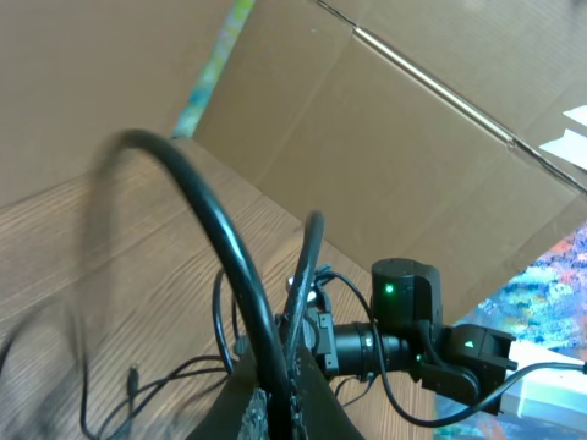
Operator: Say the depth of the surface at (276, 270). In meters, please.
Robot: 0.831 meters.
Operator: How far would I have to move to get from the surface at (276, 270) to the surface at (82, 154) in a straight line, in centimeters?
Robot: 42.8 centimeters.
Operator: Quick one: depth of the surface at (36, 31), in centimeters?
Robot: 45.0 centimeters.
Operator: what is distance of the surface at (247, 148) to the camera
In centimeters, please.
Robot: 98.8 centimeters.
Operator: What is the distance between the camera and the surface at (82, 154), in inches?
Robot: 27.2 inches.
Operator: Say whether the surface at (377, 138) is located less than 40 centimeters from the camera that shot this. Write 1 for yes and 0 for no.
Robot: 0
